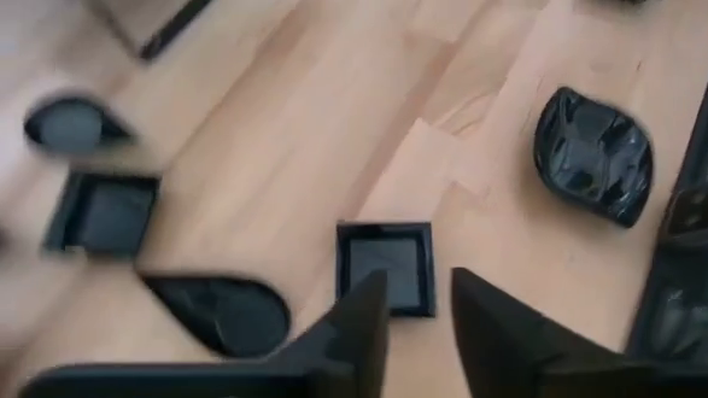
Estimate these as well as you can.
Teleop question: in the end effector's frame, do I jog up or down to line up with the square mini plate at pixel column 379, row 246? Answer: Move down.
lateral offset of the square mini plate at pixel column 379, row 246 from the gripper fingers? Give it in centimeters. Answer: Just about 1.5 centimetres to the left.
